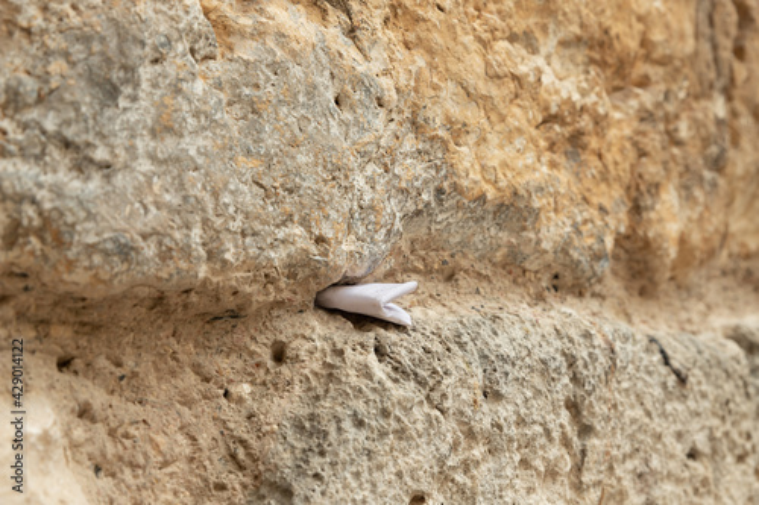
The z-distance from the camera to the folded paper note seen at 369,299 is 41 centimetres.
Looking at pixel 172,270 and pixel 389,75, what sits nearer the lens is pixel 172,270.
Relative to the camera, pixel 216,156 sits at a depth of 37 centimetres.
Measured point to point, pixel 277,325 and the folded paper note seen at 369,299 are 4 centimetres apart.
